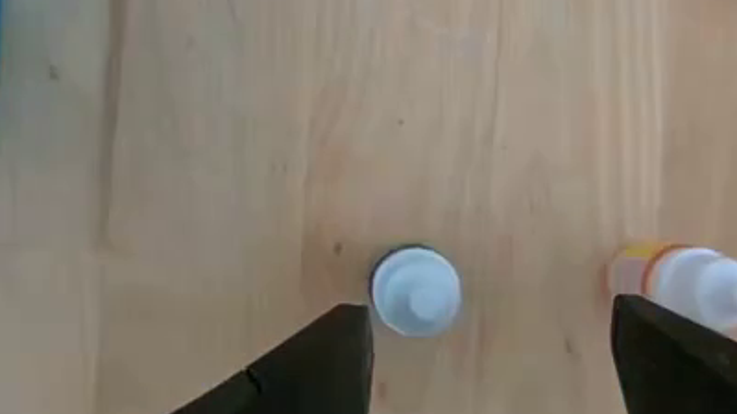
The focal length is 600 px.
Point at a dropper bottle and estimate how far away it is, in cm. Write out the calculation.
Pixel: (414, 291)
Opposite edges: (415, 246), (415, 337)
Size in pixels = 337 - 246 = 91 px
True size ≈ 2.1 cm
Depth = focal length · true size / size in pixels = 600 · 2.1 / 91 = 13.8 cm
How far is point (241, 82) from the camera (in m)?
0.152
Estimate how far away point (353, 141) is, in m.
0.155
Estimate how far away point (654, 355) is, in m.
0.089
